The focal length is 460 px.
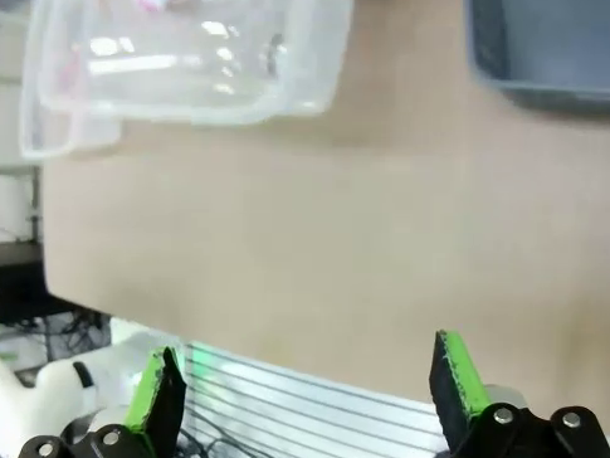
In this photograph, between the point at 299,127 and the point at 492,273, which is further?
the point at 299,127

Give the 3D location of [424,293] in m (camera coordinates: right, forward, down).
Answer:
(0.120, 0.444, 0.064)

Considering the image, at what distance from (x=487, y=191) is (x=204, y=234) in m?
0.361

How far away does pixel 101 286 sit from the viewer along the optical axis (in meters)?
0.740

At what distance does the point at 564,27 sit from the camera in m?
0.349

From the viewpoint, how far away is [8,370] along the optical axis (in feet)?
2.207

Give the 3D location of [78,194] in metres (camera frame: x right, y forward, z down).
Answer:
(-0.412, 0.763, -0.065)

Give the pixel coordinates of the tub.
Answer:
[305,43]

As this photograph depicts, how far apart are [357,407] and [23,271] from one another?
57.27 inches

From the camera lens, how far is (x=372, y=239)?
1.543 ft

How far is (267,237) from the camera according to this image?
541mm

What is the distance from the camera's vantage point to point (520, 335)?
0.393 m

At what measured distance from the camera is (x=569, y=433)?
8.5 cm

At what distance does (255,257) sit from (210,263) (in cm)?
7.8

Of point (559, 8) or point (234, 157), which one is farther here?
point (234, 157)

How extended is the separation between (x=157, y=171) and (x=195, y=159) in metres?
0.079

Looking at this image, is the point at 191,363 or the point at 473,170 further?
the point at 191,363

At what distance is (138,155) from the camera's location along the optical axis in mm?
662
